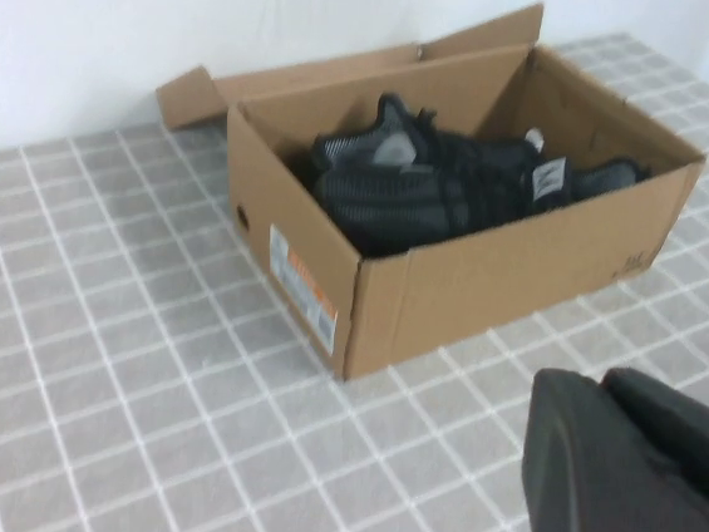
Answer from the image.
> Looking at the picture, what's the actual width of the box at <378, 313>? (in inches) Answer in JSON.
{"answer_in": 13.8}
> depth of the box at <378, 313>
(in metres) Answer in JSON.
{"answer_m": 0.525}
